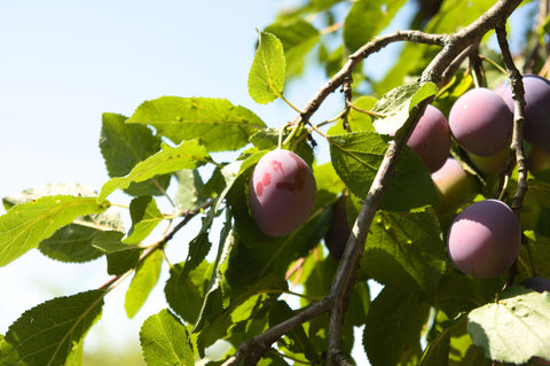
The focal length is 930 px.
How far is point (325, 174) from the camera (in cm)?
56.0
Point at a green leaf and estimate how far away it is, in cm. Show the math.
Position in the image: (199, 121)
Edges: (134, 113), (264, 127)
Apparent span = sqrt((264 - 134)**2 + (127 - 113)**2) = 131 px
Physical span ~ 7.4 cm
Distance = focal length * physical span / apparent span = 930 * 7.4 / 131 = 52.5 cm
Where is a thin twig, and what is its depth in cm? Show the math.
Position in the image: (516, 129)
Edges: (504, 23), (511, 282)
Apparent span = sqrt((511 - 504)**2 + (282 - 23)**2) = 259 px
Physical span ~ 13.7 cm
Distance = focal length * physical span / apparent span = 930 * 13.7 / 259 = 49.2 cm
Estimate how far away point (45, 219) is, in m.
0.528
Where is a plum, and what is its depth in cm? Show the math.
Position in the image: (281, 193)
Edges: (276, 235), (285, 150)
Apparent span = sqrt((285 - 276)**2 + (235 - 150)**2) = 85 px
Physical span ~ 4.1 cm
Distance = focal length * physical span / apparent span = 930 * 4.1 / 85 = 44.9 cm
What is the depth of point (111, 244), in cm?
51.2
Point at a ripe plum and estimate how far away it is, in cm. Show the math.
Position in the image: (481, 122)
Edges: (465, 93), (497, 153)
Apparent span = sqrt((497 - 465)**2 + (153 - 93)**2) = 68 px
Physical span ~ 3.7 cm
Distance = focal length * physical span / apparent span = 930 * 3.7 / 68 = 50.6 cm
